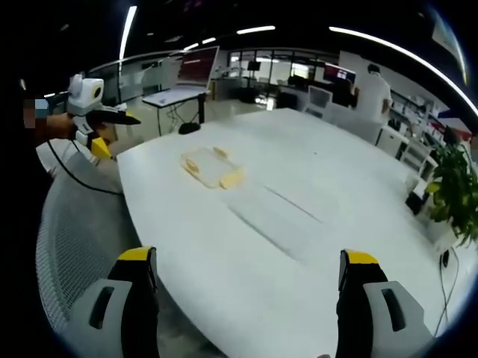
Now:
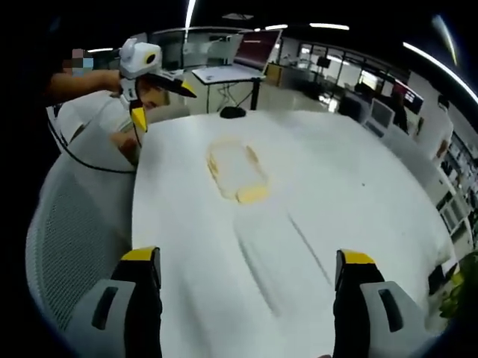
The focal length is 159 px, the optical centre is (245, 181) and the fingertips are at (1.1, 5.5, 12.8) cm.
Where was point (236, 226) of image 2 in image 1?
[228, 204]
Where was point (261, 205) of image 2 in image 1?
[241, 185]
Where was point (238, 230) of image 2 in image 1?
[232, 207]
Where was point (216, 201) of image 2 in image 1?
[203, 193]
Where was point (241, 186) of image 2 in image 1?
[221, 176]
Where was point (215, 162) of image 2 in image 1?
[194, 164]
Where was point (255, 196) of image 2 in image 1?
[235, 181]
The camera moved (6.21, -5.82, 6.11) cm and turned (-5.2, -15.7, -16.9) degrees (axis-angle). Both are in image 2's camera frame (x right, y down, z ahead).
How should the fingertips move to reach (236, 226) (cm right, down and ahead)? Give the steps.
Match in image 1: (228, 204)
Lens distortion: small
Without the rotation = (228, 204) rotated by (5.2, 15.7, 16.9) degrees = (267, 190)
Parallax in y = 190 - 226 = -36 px
Pixels from centre = 190 - 181 = 9 px
Depth = (focal length · move down - pixels from centre · move ahead) / parallax = (159 · (-5.82) - 9 · 6.11) / (-36) = (-925.38 - 54.99) / (-36) = -980.37 / (-36) = 27.2 cm
Right of the camera ≈ -1.6 cm
Down from the camera ≈ 8.0 cm
Offset = (right, down, depth) - fingertips = (-1.6, 8.0, 27.2) - (1.1, 5.5, 12.8) = (-2.7, 2.5, 14.4) cm
If I closed now, would that point be between the fingertips? no
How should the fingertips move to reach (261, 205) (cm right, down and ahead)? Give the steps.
Match in image 1: (241, 185)
Lens distortion: small
Without the rotation = (241, 185) rotated by (5.2, 15.7, 16.9) degrees = (286, 176)
Parallax in y = 176 - 205 = -29 px
Pixels from centre = 176 - 181 = -5 px
Depth = (focal length · move down - pixels from centre · move ahead) / parallax = (159 · (-5.82) - (-5) · 6.11) / (-29) = (-925.38 - (-30.55)) / (-29) = -894.83 / (-29) = 30.9 cm
Right of the camera = (x - centre x) · depth / focal length = (261 - 245) · 30.9 / 159 = 3.1 cm
Down from the camera = (y - centre y) · depth / focal length = (205 - 181) · 30.9 / 159 = 4.7 cm
Offset = (right, down, depth) - fingertips = (3.1, 4.7, 30.9) - (1.1, 5.5, 12.8) = (2.0, -0.8, 18.1) cm
If I closed now, would that point be between the fingertips? no
